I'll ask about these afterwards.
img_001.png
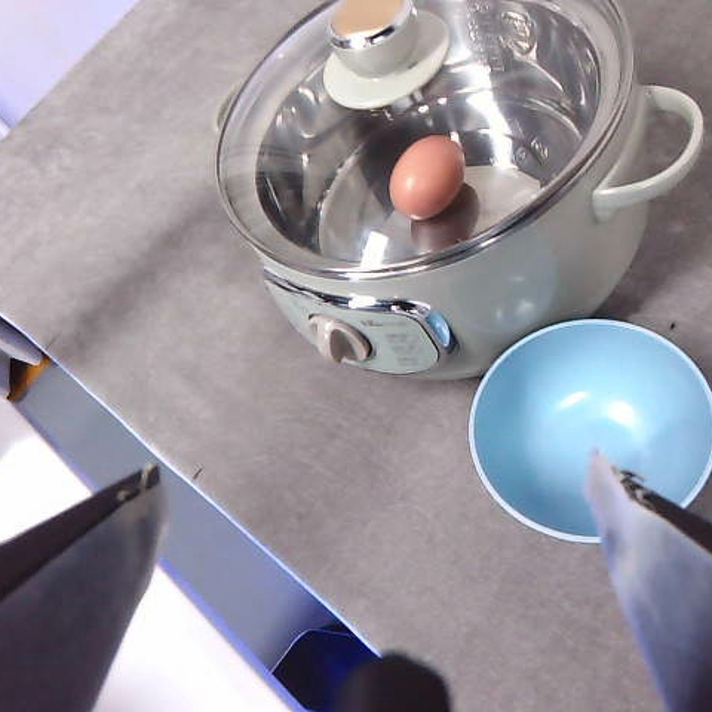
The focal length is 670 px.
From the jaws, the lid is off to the right as seen in the photo.
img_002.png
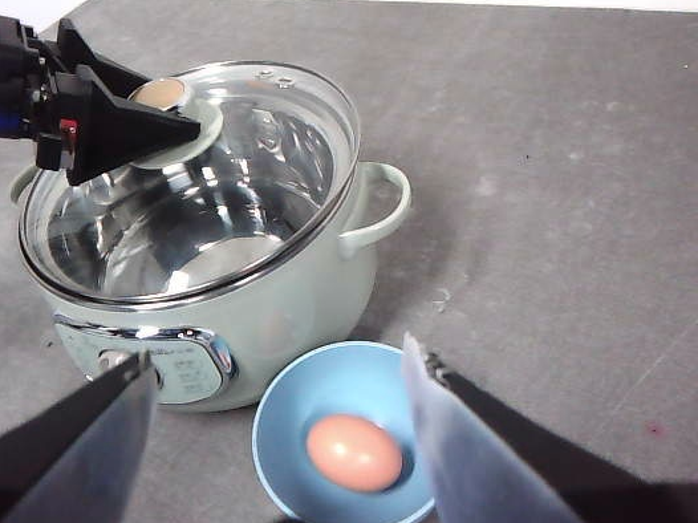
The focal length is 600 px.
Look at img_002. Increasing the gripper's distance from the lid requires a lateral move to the right.
